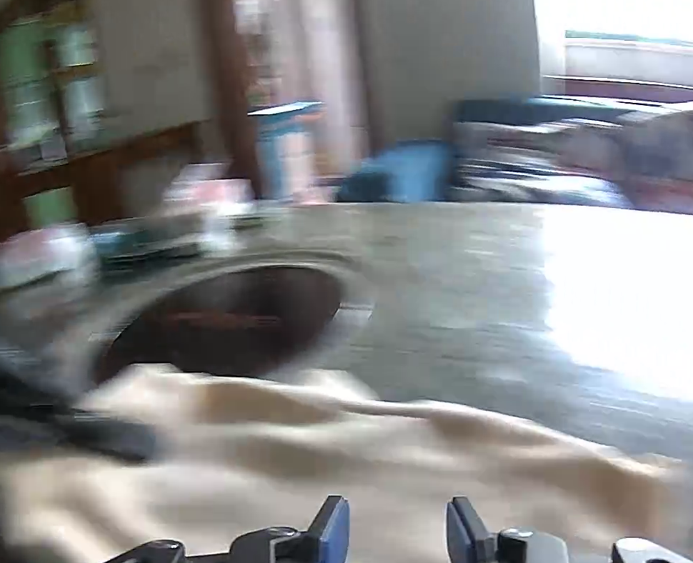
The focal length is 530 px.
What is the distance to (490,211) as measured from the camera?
2.024 ft

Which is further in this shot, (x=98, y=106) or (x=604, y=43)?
(x=98, y=106)

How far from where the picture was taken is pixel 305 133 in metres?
4.051

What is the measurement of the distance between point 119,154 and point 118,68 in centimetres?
83.9

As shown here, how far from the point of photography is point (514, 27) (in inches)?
75.78

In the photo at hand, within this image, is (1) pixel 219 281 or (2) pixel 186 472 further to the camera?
(1) pixel 219 281

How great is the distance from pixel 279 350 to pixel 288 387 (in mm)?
103

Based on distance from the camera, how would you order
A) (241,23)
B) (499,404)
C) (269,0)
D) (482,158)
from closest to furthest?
(499,404), (482,158), (241,23), (269,0)

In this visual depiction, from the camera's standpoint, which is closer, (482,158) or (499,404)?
(499,404)

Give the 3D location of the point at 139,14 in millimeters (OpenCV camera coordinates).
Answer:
(-1211, -1596, 2635)

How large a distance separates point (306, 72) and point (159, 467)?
484.1cm

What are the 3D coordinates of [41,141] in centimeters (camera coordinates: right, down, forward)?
(-303.5, -152.9, 454.1)

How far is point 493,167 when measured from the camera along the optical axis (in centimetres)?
184.3

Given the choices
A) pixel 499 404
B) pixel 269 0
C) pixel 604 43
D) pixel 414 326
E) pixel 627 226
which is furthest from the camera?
pixel 269 0

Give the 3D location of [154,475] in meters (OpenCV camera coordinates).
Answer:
(-0.093, 0.088, 0.228)

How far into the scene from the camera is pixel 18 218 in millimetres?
3990

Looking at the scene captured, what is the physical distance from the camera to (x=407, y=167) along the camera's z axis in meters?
1.637

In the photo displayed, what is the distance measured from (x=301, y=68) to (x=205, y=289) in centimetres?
455.4

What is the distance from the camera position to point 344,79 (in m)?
4.753

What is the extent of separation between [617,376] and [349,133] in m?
4.854

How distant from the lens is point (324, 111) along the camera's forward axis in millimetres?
4807

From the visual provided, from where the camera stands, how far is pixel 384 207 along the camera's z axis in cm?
68.8

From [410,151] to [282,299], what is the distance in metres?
1.561
